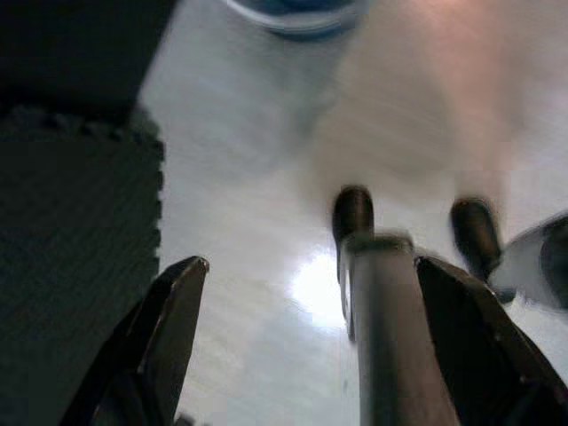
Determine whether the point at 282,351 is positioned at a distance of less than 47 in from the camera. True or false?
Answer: True.
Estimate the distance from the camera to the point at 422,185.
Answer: 22.7 in.
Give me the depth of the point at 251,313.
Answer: 25.2 in.
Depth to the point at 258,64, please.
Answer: 23.0 in.
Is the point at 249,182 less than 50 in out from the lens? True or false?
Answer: True.
